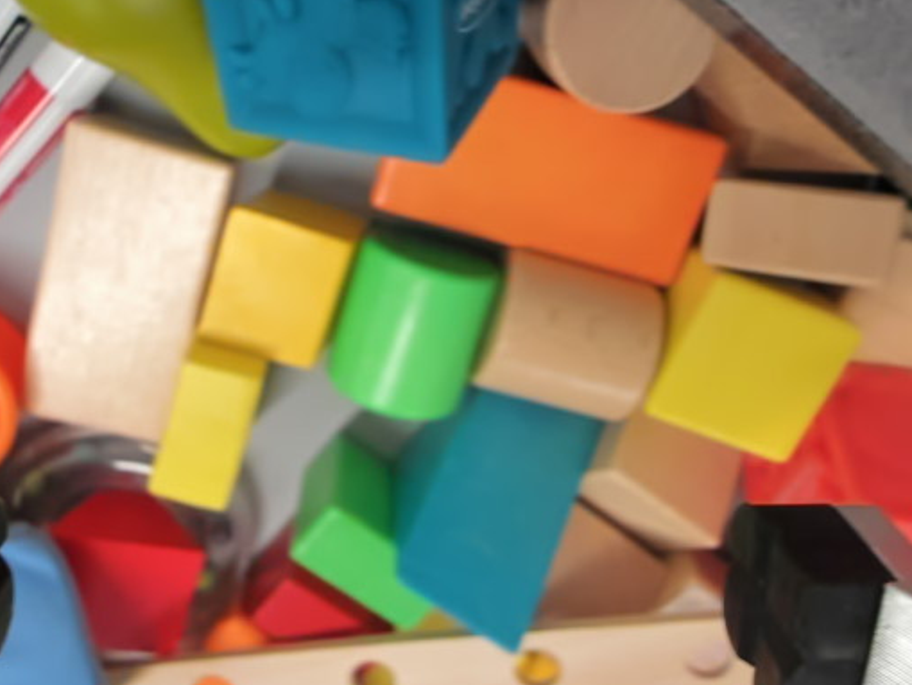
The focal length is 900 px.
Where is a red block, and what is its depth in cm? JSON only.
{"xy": [135, 560], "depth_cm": 26.9}
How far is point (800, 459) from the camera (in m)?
0.267
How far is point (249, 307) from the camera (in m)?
0.250
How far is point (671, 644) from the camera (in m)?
0.267
